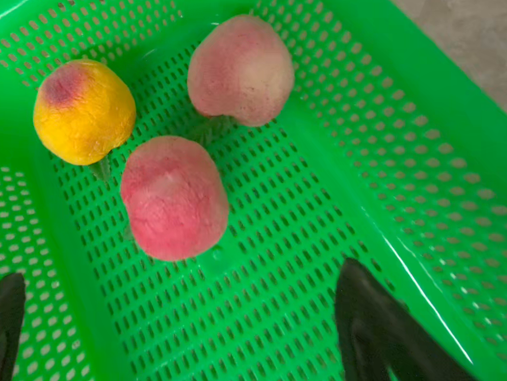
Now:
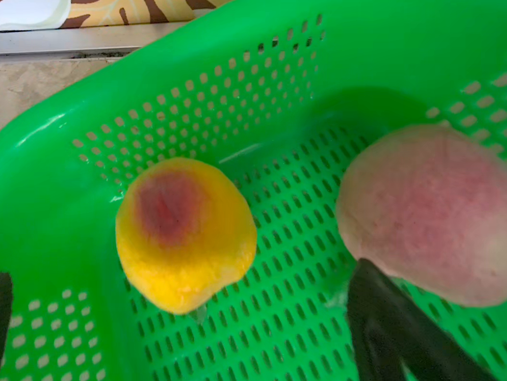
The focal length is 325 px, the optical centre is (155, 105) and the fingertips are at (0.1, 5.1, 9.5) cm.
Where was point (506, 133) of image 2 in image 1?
[286, 20]
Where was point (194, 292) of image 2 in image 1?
[83, 138]
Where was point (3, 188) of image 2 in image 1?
out of view
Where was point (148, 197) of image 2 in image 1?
[50, 82]
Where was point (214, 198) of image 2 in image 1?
[94, 78]
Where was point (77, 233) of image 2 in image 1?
[9, 126]
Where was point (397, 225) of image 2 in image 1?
[204, 73]
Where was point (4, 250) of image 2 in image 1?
out of view
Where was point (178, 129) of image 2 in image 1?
[77, 40]
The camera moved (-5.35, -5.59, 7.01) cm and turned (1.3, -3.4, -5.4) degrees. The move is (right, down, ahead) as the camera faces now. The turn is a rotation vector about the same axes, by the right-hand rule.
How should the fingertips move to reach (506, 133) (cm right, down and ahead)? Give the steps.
Same point in image 1: (286, 20)
Lens distortion: small
Without the rotation = (286, 20) rotated by (-1.3, 3.4, 5.4) degrees = (316, 40)
Disparity in x = 316 - 506 = -190 px
Pixels from centre = 316 - 155 = 161 px
Depth = (focal length * move right - pixels from centre * move ahead) / disparity = (325 * (-5.35) - 161 * 7.01) / (-190) = (-1738.75 - 1128.61) / (-190) = -2867.36 / (-190) = 15.1 cm
Right of the camera = (x - centre x) * depth / focal length = (506 - 155) * 15.1 / 325 = 16.3 cm
Down from the camera = (y - centre y) * depth / focal length = (133 - 105) * 15.1 / 325 = 1.3 cm
Offset = (right, down, depth) - fingertips = (16.3, 1.3, 15.1) - (0.1, 5.1, 9.5) = (16.2, -3.8, 5.6) cm
If I closed now, would that point be between the fingertips? no
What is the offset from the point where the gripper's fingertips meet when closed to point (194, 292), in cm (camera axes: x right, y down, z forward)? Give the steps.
Same point in image 1: (83, 138)
Lens distortion: small
Without the rotation = (83, 138) rotated by (-1.3, 3.4, 5.4) degrees = (100, 139)
Disparity in y = 139 - 292 = -153 px
Pixels from centre = 139 - 105 = 34 px
Depth = (focal length * move down - pixels from centre * move ahead) / disparity = (325 * (-5.59) - 34 * 7.01) / (-153) = (-1816.75 - 238.34) / (-153) = -2055.09 / (-153) = 13.4 cm
Right of the camera ≈ 1.6 cm
Down from the camera ≈ 7.1 cm
Offset = (right, down, depth) - fingertips = (1.6, 7.1, 13.4) - (0.1, 5.1, 9.5) = (1.5, 2.0, 3.9) cm
If I closed now, would that point be between the fingertips? no
